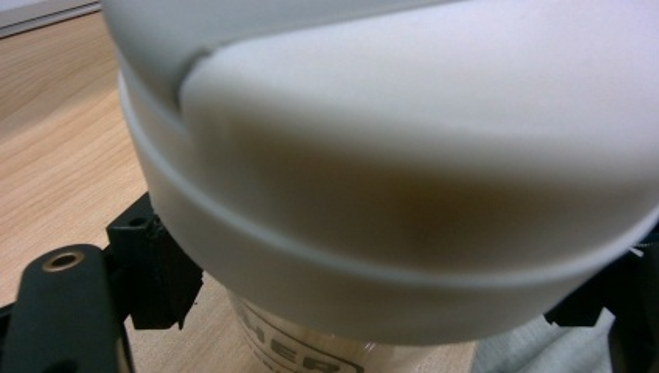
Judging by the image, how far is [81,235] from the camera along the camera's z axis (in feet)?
0.445

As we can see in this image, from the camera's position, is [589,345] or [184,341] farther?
[589,345]

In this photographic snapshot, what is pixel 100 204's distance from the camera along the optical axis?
147 millimetres

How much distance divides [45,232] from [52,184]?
1.07 inches

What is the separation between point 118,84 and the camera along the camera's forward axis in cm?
20.2

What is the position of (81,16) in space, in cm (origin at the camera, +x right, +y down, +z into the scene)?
(-18.5, -12.7, 25.0)

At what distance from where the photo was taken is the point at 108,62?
0.217 meters

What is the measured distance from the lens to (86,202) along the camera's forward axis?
146 mm

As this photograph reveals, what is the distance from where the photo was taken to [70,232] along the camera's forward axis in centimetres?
13.6

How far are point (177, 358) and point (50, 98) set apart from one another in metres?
0.169

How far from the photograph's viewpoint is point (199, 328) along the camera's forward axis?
11.9 centimetres

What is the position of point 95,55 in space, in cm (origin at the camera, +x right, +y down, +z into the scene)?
(-15.4, -8.7, 22.2)

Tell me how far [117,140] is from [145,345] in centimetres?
10.9

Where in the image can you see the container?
(389, 193)

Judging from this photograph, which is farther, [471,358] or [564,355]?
[564,355]

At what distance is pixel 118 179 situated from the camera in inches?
6.17

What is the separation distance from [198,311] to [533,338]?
20.9 cm

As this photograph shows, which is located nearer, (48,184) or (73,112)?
(48,184)
